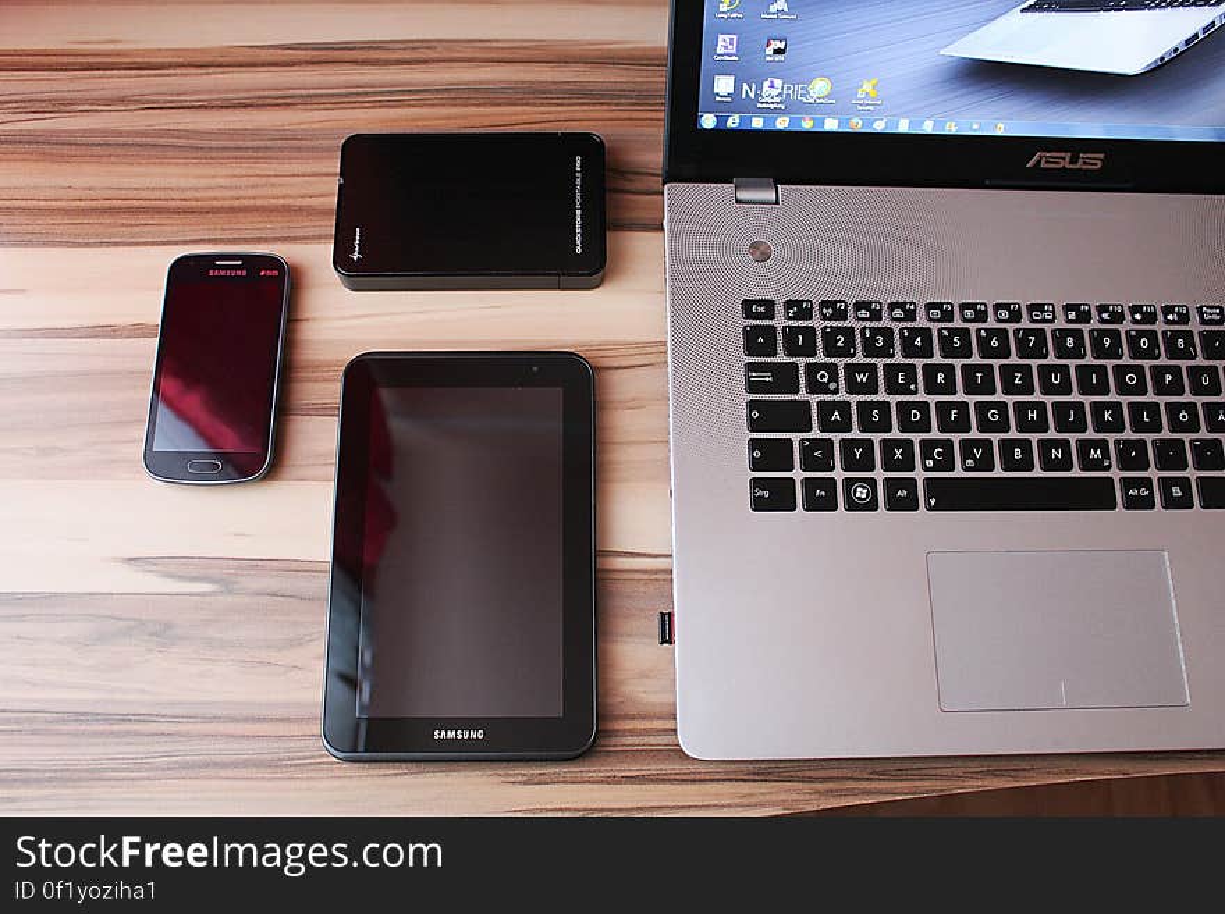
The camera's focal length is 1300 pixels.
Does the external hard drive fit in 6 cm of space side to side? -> no
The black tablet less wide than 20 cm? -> yes
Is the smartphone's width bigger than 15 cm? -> no
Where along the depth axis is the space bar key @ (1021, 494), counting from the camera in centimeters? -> 60.9 cm
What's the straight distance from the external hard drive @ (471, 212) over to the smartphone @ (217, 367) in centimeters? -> 15.2 cm
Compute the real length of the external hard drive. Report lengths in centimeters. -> 13.8 cm
